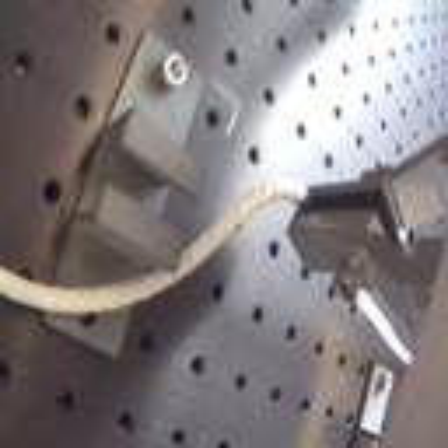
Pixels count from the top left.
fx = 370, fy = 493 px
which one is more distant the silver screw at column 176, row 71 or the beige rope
silver screw

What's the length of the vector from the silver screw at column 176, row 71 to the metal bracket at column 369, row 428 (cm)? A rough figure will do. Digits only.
19

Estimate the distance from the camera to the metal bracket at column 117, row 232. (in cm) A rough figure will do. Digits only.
9

